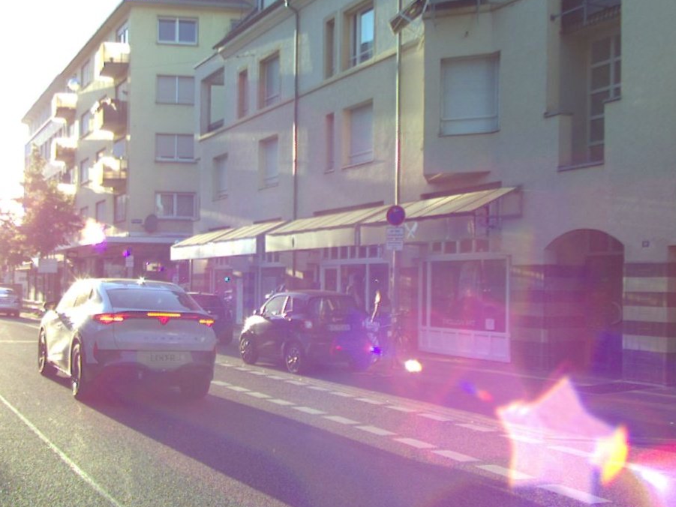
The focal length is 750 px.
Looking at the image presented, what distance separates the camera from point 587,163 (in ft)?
54.8

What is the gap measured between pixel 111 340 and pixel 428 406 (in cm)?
485

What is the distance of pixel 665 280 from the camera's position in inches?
538

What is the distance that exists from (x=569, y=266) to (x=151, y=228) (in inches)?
1035

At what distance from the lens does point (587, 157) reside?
16705mm

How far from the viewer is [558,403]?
11952 mm

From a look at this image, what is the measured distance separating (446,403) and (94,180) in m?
37.3

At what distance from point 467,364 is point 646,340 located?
3965 mm

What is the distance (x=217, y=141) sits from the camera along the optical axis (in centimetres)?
2887

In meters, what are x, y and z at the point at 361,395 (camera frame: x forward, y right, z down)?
(12.16, 0.33, 2.20)

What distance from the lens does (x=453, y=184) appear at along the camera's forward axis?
58.4 feet

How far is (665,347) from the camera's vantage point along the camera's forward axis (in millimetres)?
13599

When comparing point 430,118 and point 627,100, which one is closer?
point 627,100

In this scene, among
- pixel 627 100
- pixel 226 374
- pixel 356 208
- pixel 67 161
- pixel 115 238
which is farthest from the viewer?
pixel 67 161

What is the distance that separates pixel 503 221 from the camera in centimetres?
1664

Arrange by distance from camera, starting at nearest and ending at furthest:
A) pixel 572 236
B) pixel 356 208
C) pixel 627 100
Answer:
pixel 627 100 < pixel 572 236 < pixel 356 208

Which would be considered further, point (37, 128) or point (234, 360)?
point (37, 128)

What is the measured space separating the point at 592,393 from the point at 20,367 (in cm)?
967

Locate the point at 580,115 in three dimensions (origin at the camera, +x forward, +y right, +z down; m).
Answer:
(16.67, 4.82, -2.72)

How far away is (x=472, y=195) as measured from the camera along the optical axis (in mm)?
17307

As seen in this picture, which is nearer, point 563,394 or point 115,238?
point 563,394

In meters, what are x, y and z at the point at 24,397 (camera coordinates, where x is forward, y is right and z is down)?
(9.45, -4.19, 1.88)

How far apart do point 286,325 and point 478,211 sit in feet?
14.4
